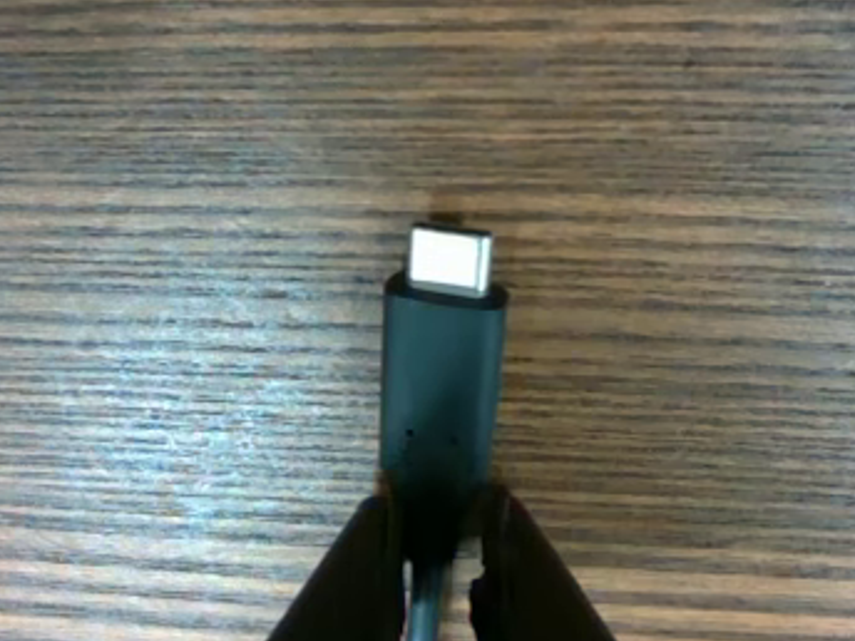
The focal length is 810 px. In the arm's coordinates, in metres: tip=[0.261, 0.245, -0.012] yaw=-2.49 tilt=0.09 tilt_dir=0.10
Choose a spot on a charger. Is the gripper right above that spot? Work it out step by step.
Charger: at (446, 391)
Spot straight below the gripper: (442, 534)
Gap right in the picture ≈ 0.000 m
Gap up in the picture ≈ 0.020 m
Picture right, in the arm's axes = (cos(yaw), sin(yaw)) = (cos(-2.49), sin(-2.49)) = (-0.795, -0.606)
Picture up, in the arm's axes = (-sin(yaw), cos(yaw)) = (0.606, -0.795)
Move = gap right * picture right + gap up * picture up = 0.000 * (-0.795, -0.606) + 0.020 * (0.606, -0.795) = (0.012, -0.016) m
New position = tip + move = (0.261, 0.245) + (0.012, -0.016) = (0.273, 0.229) m
Length of the move = sqrt(0.012^2 + (-0.016)^2) = 0.02000 m
Lined up (within 0.02 m)? 0.02000 >= 0.02, so no
